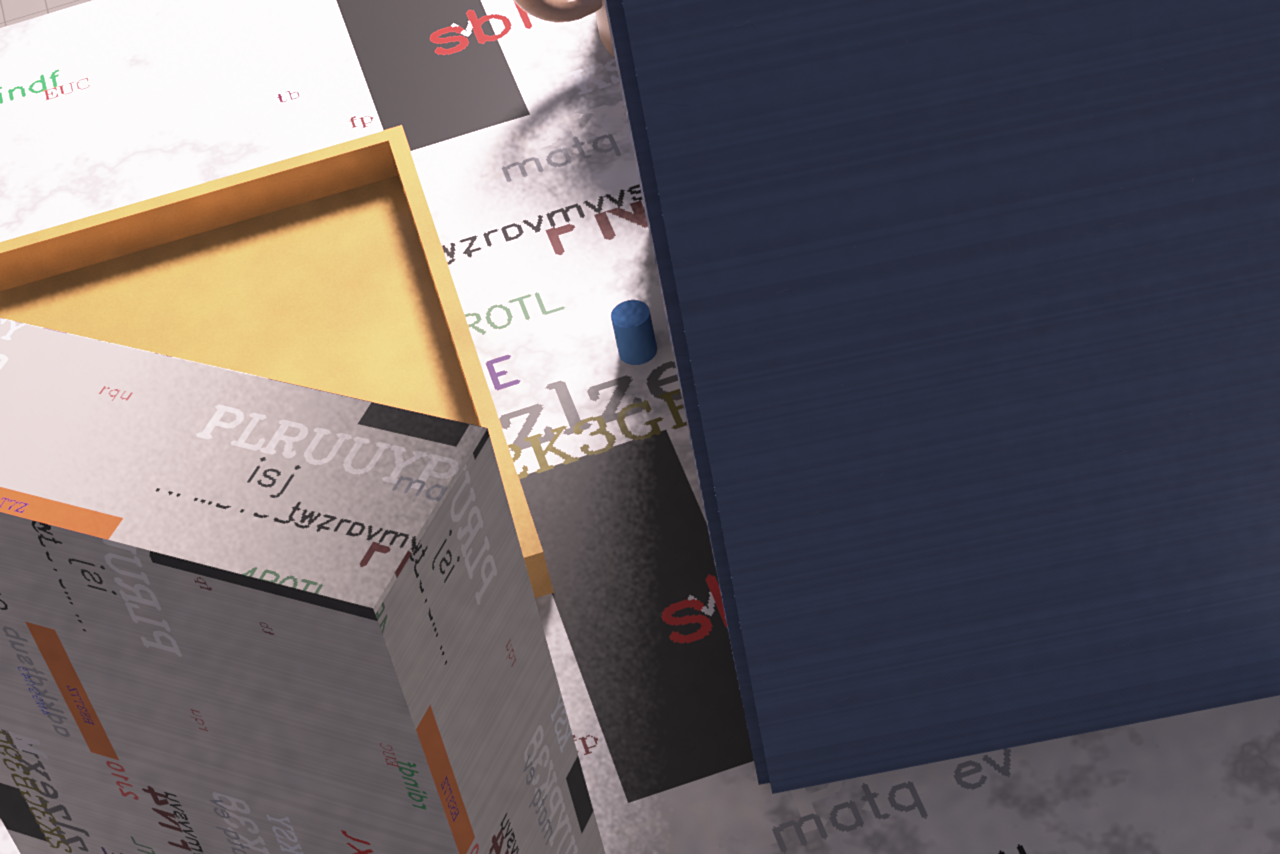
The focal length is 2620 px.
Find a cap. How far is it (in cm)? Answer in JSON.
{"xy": [634, 332], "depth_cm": 91.7}
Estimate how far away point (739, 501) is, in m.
0.699
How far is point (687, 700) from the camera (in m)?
0.825
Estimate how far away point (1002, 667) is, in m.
0.766
